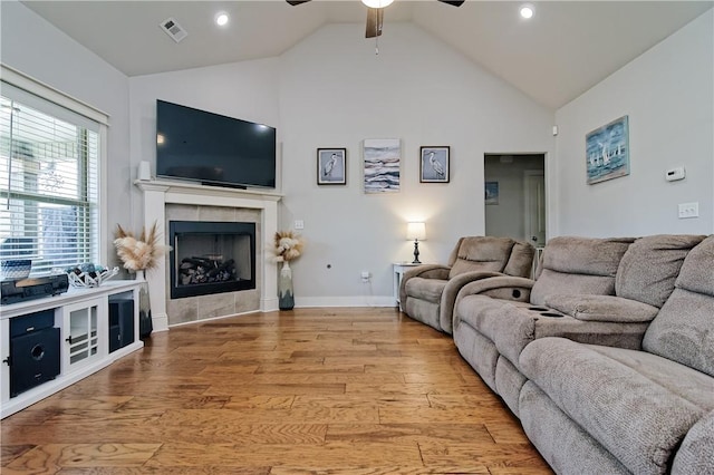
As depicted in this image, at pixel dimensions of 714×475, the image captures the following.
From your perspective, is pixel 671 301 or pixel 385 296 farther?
pixel 385 296

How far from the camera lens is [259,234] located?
4664 millimetres

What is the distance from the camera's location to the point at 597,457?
1127 millimetres

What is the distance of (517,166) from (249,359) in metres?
5.56

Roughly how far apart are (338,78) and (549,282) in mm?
3873

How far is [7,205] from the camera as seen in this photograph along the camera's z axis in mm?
2443

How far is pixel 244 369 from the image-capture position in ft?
8.41

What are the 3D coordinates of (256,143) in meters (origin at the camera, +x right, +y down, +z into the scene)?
(-1.30, -1.22, 4.55)

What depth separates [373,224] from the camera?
4.96 m

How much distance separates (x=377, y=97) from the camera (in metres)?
4.98

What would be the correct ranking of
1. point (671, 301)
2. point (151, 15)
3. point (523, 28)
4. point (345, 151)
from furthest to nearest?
point (345, 151)
point (523, 28)
point (151, 15)
point (671, 301)

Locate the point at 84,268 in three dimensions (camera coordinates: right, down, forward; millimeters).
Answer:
(-2094, 236, 2707)

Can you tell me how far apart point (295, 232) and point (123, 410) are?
3166 mm

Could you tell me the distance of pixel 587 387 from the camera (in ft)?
3.87

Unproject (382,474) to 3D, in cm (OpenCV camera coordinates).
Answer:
(10, 95, 141)

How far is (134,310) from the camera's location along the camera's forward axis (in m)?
3.06

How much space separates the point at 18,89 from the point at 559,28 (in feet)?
15.8

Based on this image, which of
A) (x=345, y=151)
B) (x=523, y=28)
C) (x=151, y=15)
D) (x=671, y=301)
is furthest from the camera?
(x=345, y=151)

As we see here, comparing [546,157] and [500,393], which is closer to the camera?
[500,393]

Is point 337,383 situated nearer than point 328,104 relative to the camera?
Yes

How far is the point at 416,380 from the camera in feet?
7.64

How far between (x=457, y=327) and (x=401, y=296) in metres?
1.48

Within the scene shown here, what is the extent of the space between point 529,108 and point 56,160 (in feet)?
17.8
